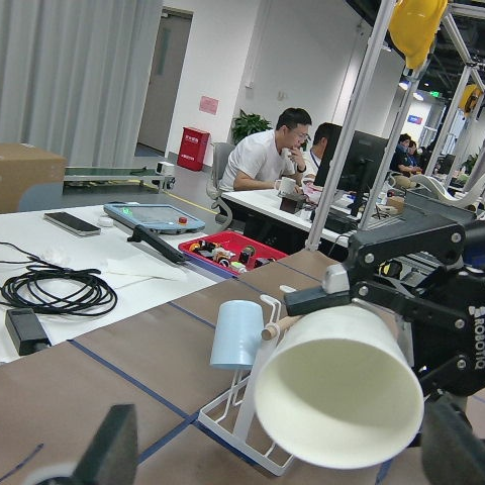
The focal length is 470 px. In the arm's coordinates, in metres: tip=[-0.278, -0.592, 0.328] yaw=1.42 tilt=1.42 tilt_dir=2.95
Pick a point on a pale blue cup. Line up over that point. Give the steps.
Pale blue cup: at (239, 323)
Spot straight below the gripper: below the picture
Error right in the picture ≈ 0.018 m
Error up in the picture ≈ 0.415 m
Picture right, in the arm's axes = (cos(yaw), sin(yaw)) = (cos(1.42), sin(1.42)) = (0.150, 0.989)
Picture up, in the arm's axes = (-sin(yaw), cos(yaw)) = (-0.989, 0.150)
Move = error right × picture right + error up × picture up = 0.018 × (0.150, 0.989) + 0.415 × (-0.989, 0.150) = (-0.408, 0.080) m
Goal = tip + move = (-0.278, -0.592) + (-0.408, 0.080) = (-0.686, -0.512) m
Distance to move = √((-0.408)² + 0.080²) = 0.416 m
Already lined up (within 0.02 m)? 0.416 ≥ 0.02, so no
